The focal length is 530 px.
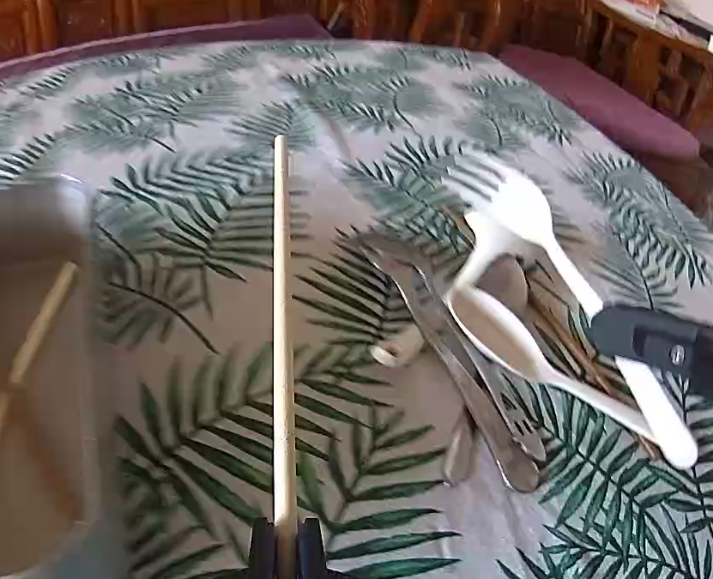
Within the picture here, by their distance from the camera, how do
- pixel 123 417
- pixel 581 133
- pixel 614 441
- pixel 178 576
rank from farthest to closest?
pixel 581 133, pixel 614 441, pixel 123 417, pixel 178 576

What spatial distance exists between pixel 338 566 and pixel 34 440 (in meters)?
0.135

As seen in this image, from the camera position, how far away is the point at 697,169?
3.506ft

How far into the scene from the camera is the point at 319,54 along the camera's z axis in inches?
23.78

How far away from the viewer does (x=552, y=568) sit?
0.579ft

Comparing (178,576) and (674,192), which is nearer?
(178,576)

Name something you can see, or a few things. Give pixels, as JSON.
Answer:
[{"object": "pale wooden chopstick", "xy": [281, 370]}]

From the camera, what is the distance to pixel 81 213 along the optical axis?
0.790ft

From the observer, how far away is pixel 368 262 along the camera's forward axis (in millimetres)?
297

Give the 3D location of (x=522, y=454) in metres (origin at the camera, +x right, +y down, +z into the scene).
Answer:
(0.073, 0.068, 0.212)

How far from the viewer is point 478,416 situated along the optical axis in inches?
8.78

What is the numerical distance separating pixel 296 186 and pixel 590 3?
150.8 cm

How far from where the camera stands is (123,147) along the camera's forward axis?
0.378 m

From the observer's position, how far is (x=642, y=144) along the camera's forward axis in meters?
0.976

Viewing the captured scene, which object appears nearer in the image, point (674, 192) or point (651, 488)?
point (651, 488)

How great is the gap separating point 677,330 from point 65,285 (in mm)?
275

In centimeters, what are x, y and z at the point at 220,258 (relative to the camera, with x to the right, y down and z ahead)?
(-7.4, -1.8, 28.4)

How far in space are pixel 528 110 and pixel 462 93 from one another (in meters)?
0.077
